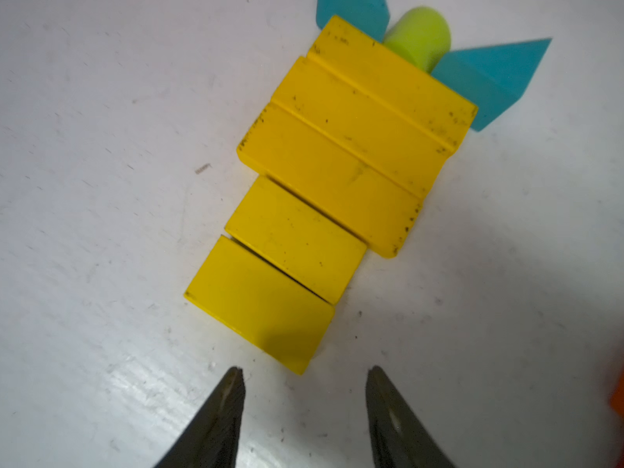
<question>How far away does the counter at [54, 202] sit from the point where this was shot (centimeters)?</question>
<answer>12.5 centimeters</answer>
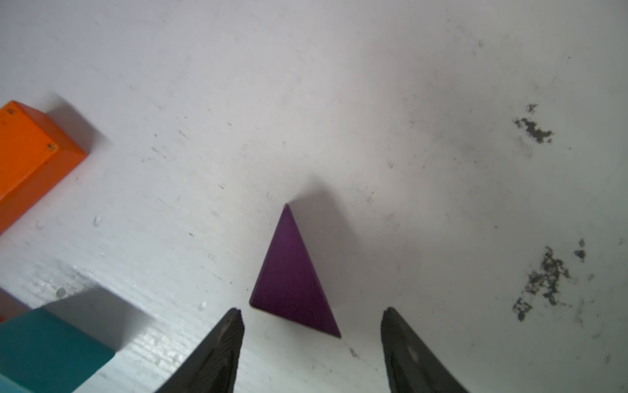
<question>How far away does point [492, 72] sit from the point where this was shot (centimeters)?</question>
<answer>14.7 centimeters</answer>
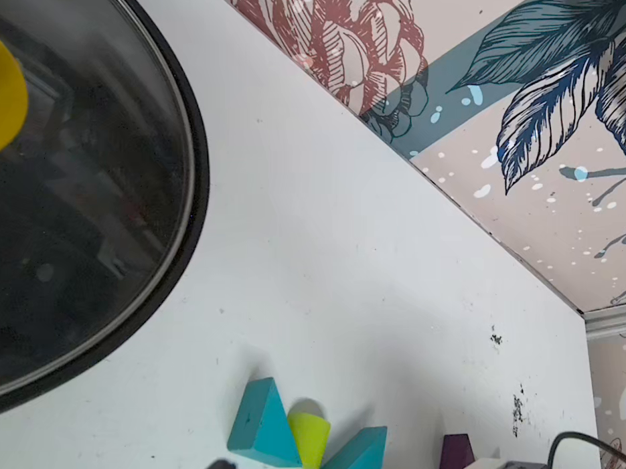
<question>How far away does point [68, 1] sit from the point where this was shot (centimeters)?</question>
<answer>20.9 centimeters</answer>
